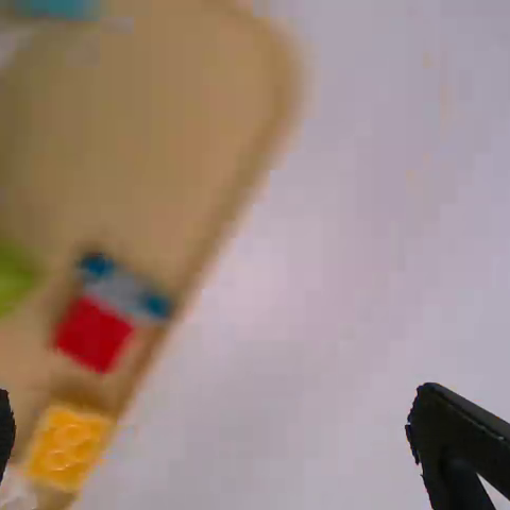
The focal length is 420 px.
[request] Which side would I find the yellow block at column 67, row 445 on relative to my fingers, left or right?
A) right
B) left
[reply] B
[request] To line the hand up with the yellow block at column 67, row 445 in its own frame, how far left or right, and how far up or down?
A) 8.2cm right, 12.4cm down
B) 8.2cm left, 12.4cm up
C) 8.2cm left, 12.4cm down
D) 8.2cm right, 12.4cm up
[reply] C
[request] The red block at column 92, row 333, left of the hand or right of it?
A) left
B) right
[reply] A
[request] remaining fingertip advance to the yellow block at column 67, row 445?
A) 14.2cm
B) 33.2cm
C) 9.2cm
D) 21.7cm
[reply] C
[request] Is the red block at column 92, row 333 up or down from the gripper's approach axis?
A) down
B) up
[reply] A
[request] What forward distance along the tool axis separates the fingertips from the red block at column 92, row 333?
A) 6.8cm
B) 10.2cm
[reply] B
